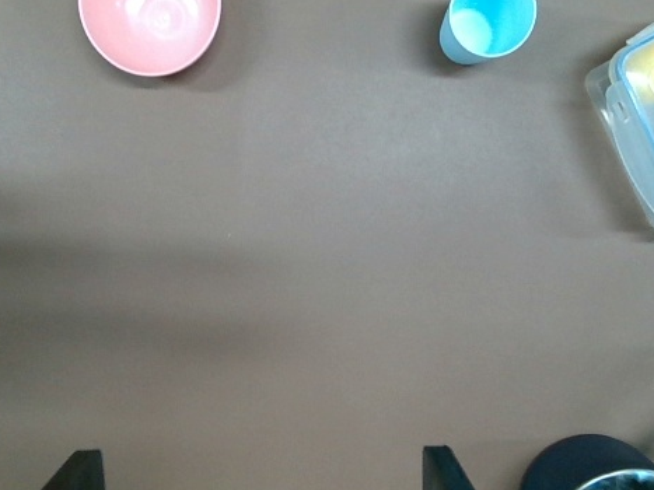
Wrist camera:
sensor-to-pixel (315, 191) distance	57 centimetres
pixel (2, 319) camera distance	58 centimetres
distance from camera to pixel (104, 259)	58 centimetres
